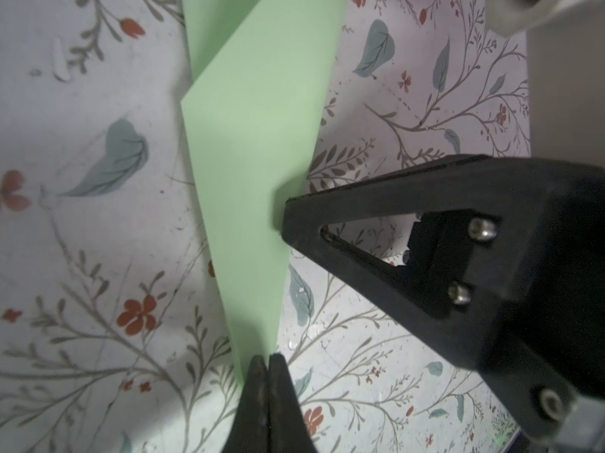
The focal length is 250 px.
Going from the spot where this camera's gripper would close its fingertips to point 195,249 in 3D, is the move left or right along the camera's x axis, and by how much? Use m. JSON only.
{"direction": "left", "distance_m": 0.026}

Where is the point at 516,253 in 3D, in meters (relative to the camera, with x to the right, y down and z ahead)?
(0.060, 0.007, 0.080)

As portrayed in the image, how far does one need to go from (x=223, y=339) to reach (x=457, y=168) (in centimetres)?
10.1

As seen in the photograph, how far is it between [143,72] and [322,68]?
72 mm

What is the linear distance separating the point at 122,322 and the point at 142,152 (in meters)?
0.053

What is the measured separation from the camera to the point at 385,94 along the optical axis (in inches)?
5.56

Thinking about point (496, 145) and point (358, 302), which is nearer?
point (358, 302)

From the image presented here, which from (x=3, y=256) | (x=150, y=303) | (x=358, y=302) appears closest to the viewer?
(x=3, y=256)

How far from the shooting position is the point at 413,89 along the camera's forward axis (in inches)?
6.11

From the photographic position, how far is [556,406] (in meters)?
0.072

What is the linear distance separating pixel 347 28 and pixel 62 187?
0.428 feet

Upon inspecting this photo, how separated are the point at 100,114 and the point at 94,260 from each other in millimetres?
42

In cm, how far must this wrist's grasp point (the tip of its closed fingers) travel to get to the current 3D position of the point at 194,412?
3.4

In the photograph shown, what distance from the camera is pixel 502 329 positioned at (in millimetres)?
88

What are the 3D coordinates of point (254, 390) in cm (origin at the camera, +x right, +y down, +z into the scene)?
(-1.4, 4.5, 7.3)

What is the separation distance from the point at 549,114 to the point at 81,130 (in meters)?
0.157

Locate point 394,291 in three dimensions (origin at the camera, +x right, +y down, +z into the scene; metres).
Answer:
(0.032, 0.022, 0.096)

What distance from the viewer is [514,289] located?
83 millimetres

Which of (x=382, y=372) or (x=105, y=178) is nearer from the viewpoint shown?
(x=105, y=178)

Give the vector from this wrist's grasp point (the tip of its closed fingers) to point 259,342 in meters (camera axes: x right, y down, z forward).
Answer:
(-0.005, -0.004, 0.013)

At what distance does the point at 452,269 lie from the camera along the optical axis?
0.094 metres

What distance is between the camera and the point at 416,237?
0.399ft

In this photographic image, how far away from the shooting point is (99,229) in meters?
0.071

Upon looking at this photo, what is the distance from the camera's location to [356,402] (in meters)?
0.154

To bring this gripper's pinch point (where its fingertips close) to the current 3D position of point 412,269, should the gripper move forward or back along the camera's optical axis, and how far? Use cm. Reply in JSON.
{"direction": "forward", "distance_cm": 2.6}

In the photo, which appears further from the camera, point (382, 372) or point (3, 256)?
point (382, 372)

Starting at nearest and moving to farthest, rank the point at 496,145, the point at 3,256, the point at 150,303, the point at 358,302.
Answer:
the point at 3,256
the point at 150,303
the point at 358,302
the point at 496,145
